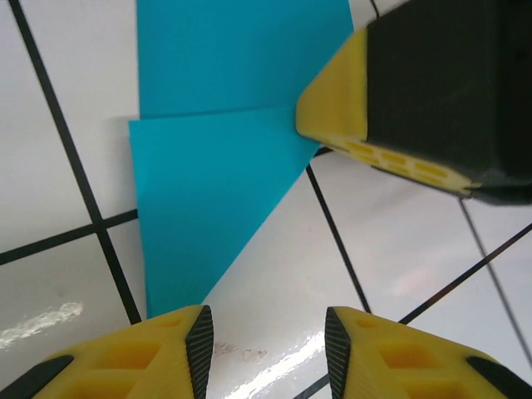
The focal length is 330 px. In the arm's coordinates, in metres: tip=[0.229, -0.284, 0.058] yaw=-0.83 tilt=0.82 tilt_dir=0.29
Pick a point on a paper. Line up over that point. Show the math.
Paper: at (209, 191)
Going straight down, the gripper lands at: (219, 310)
Gap right in the picture ≈ -0.009 m
Gap up in the picture ≈ 0.048 m
Picture right, in the arm's axes = (cos(yaw), sin(yaw)) = (cos(-0.83), sin(-0.83)) = (0.675, -0.738)
Picture up, in the arm's axes = (-sin(yaw), cos(yaw)) = (0.738, 0.675)
Move = gap right × picture right + gap up × picture up = -0.009 × (0.675, -0.738) + 0.048 × (0.738, 0.675) = (0.029, 0.039) m
Target = tip + move = (0.229, -0.284) + (0.029, 0.039) = (0.258, -0.245) m
Distance to move = √(0.029² + 0.039²) = 0.049 m
Lined up before moving (within 0.02 m)? 0.049 ≥ 0.02, so no
